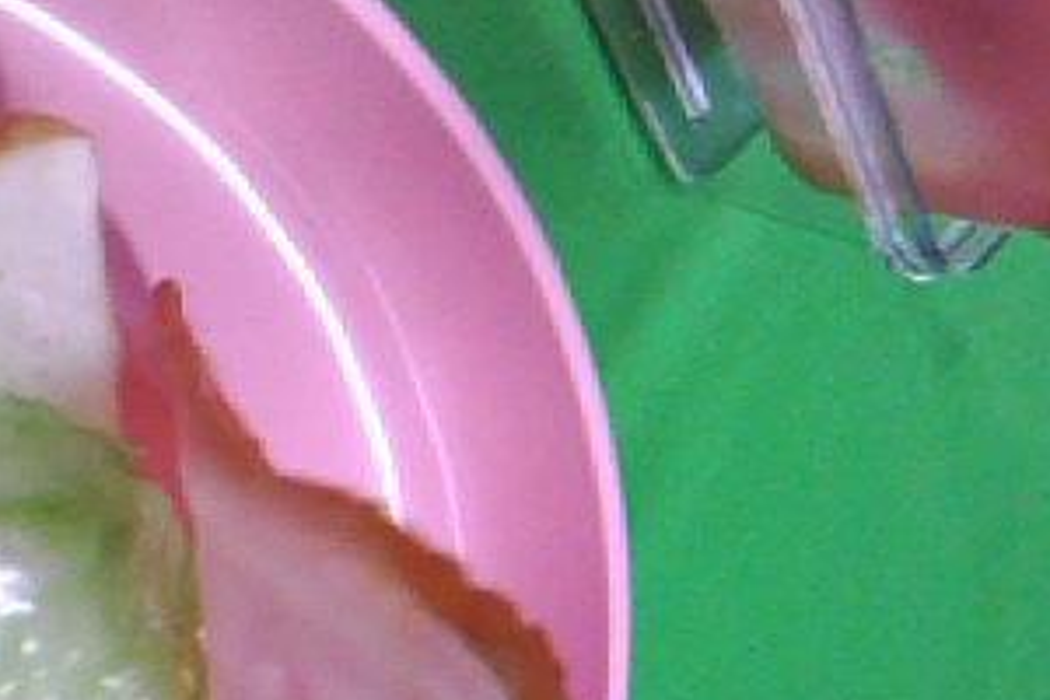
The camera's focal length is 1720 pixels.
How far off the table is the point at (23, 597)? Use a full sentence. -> Measured up from the table, the point at (23, 597) is at 1.2 inches.
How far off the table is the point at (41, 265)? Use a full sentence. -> Relative to the table, the height of the point at (41, 265) is 1.0 inches.
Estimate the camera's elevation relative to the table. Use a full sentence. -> The camera is 7.2 inches above the table.
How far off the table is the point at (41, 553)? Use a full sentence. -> Measured up from the table, the point at (41, 553) is at 1.2 inches.
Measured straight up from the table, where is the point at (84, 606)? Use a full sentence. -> Relative to the table, the height of the point at (84, 606) is 1.2 inches.
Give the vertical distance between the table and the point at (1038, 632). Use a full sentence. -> Relative to the table, the height of the point at (1038, 632) is 0.0 inches.
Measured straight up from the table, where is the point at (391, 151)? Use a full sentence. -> The point at (391, 151) is 1.0 inches above the table.
